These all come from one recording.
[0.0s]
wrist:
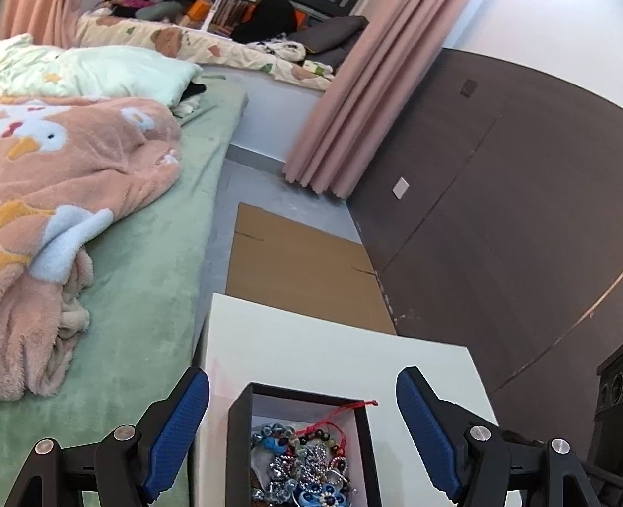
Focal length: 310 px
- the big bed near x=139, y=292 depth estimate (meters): 0.28
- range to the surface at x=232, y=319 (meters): 0.31
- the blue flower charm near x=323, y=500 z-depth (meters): 0.17
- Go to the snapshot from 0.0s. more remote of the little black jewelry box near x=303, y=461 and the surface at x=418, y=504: surface at x=418, y=504
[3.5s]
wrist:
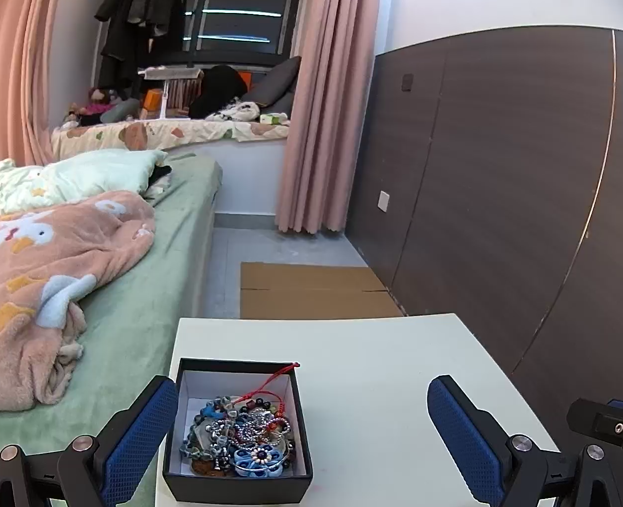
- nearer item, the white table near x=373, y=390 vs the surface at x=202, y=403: surface at x=202, y=403
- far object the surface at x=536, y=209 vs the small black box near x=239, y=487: surface at x=536, y=209
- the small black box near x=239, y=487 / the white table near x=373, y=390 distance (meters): 0.20
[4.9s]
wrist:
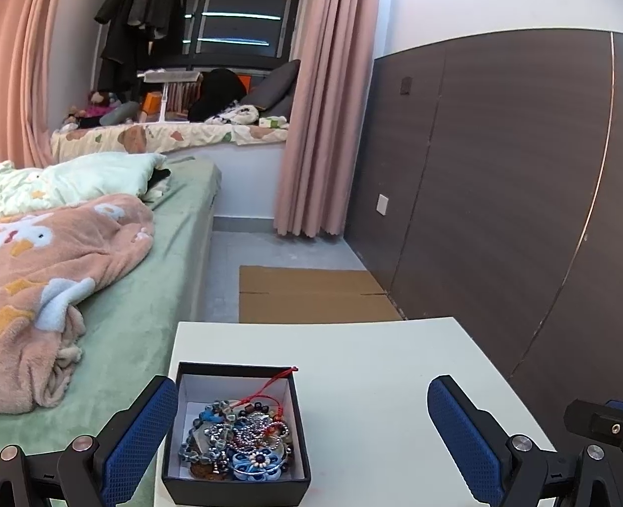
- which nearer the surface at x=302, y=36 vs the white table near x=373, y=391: white table near x=373, y=391
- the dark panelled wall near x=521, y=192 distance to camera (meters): 0.69
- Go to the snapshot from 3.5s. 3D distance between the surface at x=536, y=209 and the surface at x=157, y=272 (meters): 0.88
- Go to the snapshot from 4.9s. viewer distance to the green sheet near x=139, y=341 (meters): 0.33
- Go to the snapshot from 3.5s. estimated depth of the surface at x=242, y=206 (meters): 1.81
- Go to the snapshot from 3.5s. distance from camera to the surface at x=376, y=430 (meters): 0.27
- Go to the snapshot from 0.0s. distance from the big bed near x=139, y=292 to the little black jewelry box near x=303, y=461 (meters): 0.23
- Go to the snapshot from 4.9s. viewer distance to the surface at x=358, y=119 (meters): 1.59
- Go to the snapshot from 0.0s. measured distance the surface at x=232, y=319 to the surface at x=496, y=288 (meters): 0.82
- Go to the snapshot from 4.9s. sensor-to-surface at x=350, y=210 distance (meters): 1.88
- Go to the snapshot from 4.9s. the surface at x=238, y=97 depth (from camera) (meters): 1.96
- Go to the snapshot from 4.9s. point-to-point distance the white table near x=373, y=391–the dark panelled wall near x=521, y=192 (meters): 0.71
